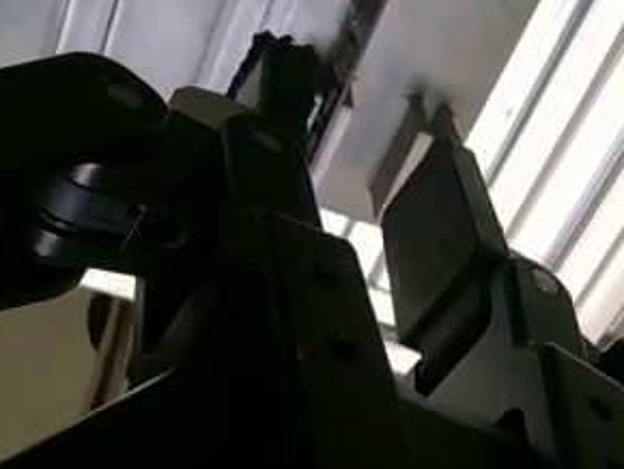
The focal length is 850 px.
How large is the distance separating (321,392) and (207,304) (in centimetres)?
2.5

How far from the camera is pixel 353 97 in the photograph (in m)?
0.27

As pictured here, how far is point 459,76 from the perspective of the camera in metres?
0.27

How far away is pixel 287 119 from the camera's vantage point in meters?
0.13

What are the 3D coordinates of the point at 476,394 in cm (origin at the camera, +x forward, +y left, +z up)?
(10.8, -2.1, -2.0)

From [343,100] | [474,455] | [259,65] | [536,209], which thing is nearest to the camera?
[474,455]

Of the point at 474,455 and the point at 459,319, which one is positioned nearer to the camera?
the point at 474,455

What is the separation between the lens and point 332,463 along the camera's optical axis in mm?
67

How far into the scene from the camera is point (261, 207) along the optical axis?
0.10 metres

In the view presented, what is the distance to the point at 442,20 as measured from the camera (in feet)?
0.84

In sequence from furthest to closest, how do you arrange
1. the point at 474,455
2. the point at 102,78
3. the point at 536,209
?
the point at 536,209, the point at 102,78, the point at 474,455

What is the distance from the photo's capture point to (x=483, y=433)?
8.9 centimetres

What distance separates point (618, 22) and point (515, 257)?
174mm

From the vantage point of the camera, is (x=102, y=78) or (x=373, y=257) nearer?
(x=102, y=78)

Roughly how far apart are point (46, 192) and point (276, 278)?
0.03 metres

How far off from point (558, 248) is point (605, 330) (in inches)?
1.82

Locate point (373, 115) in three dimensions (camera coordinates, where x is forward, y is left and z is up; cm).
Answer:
(27.2, -2.0, 3.8)

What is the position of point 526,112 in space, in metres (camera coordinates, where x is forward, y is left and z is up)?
(0.282, -0.072, 0.041)

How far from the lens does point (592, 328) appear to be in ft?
1.10

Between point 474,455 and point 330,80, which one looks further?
point 330,80

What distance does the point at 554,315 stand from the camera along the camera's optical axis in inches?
4.40

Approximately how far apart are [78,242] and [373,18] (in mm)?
157

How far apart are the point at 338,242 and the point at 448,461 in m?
0.03
